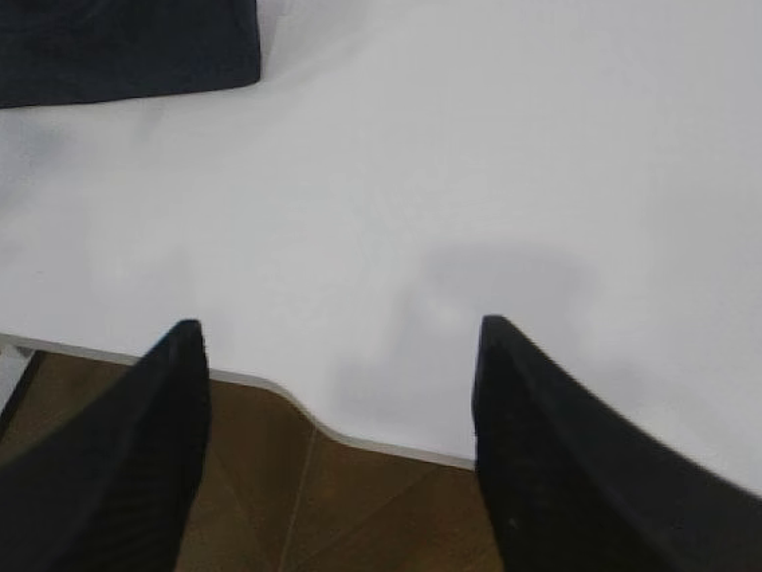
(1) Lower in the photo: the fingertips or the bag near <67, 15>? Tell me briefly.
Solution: In the photo, the fingertips appear lower than the bag near <67, 15>.
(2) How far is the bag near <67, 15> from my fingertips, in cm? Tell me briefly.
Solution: Something like 44.3 centimeters.
